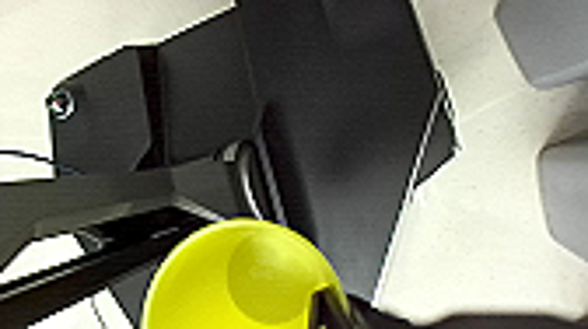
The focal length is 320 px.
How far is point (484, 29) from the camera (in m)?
0.628
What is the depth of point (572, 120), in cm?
60.1
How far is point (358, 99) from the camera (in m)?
0.412
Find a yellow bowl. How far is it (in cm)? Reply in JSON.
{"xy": [239, 278], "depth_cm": 18.5}
